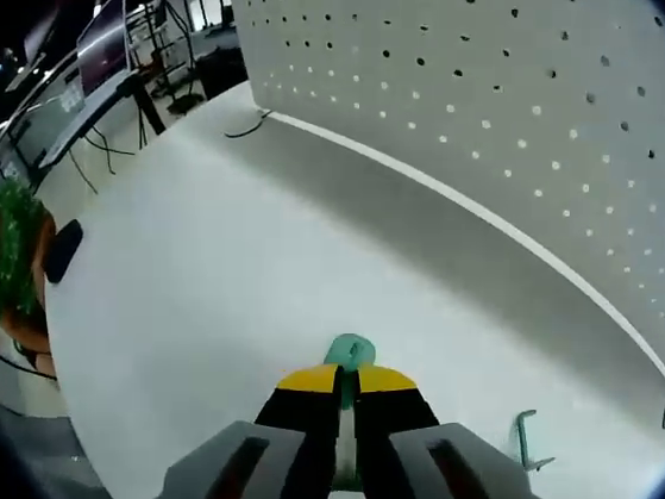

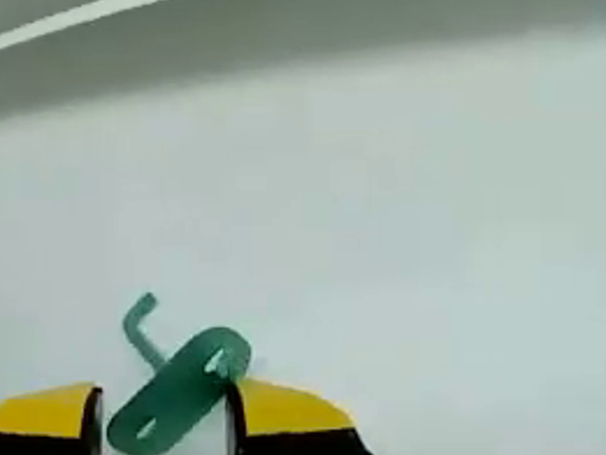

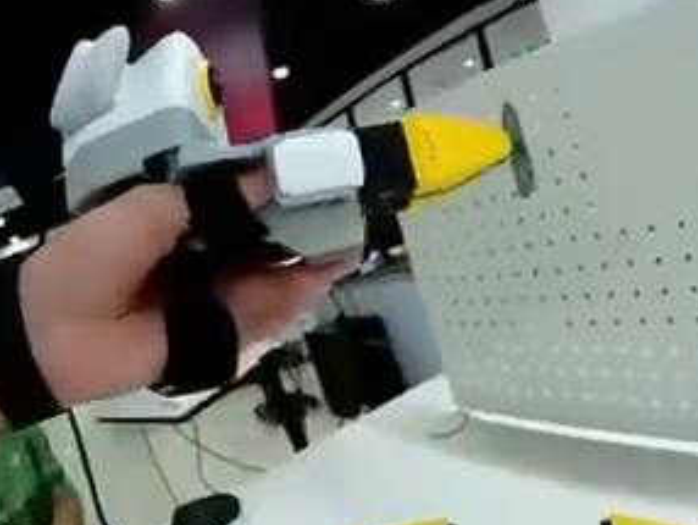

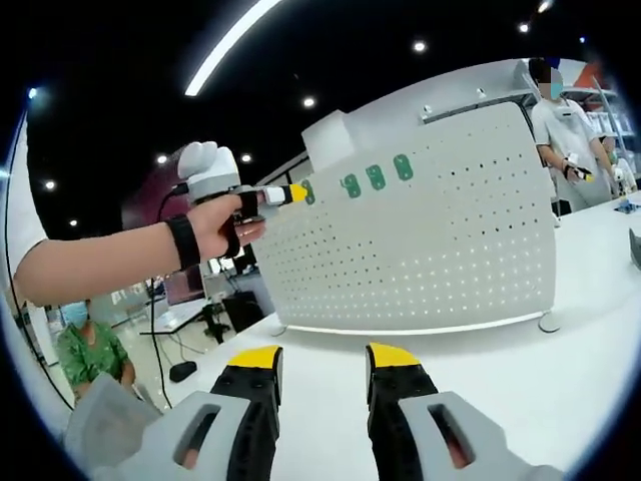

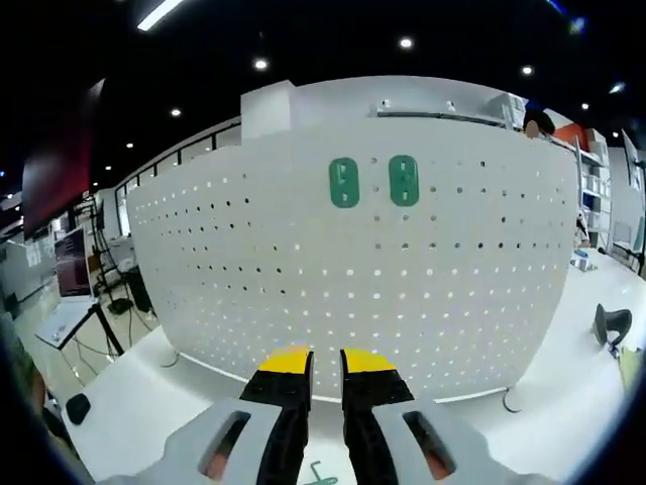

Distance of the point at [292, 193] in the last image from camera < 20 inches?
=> yes
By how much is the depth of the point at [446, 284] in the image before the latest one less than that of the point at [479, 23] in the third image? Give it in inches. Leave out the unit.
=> 141.5
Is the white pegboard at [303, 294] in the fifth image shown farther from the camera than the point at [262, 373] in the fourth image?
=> yes
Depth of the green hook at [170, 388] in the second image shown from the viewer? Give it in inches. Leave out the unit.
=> 4.7
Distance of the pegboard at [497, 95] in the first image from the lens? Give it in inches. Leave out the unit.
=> 4.0
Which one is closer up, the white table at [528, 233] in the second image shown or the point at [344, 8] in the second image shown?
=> white table at [528, 233] in the second image shown
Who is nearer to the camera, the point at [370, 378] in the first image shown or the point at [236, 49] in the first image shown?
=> point at [370, 378] in the first image shown
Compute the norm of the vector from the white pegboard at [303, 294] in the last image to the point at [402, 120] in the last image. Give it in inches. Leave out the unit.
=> 7.8
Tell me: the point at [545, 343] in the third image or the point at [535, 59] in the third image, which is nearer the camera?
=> point at [535, 59] in the third image
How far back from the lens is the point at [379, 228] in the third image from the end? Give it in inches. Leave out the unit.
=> 119.3
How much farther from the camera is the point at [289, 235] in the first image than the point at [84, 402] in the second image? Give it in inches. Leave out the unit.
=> 3.6
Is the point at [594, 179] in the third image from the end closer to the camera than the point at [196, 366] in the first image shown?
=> no
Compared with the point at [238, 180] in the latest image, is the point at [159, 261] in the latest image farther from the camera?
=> yes
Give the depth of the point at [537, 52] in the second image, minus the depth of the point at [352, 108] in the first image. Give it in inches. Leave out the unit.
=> -1.2
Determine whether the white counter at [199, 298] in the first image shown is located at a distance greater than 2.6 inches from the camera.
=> yes
